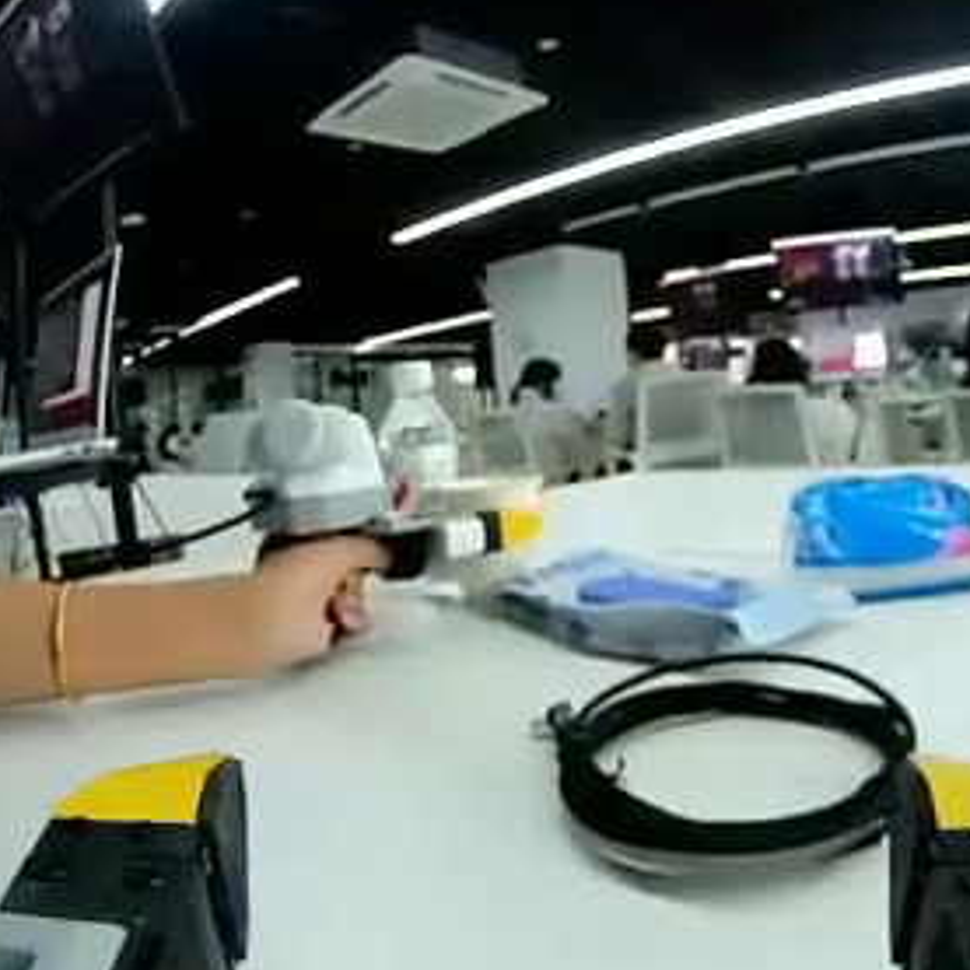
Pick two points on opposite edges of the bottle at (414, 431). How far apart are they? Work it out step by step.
True size ~ 10.3 cm
Opposite edges: (396, 362), (429, 487)
Size in pixels = sqrt((429 - 396)**2 + (487 - 362)**2) = 129 px
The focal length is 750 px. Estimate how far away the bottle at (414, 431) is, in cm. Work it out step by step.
Distance = focal length * true size / size in pixels = 750 * 10.3 / 129 = 59.9 cm
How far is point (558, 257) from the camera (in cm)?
535.1
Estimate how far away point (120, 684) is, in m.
0.31
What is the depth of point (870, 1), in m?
2.98
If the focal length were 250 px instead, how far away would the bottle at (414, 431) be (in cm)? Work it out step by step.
Distance = focal length * true size / size in pixels = 250 * 10.3 / 129 = 20.0 cm
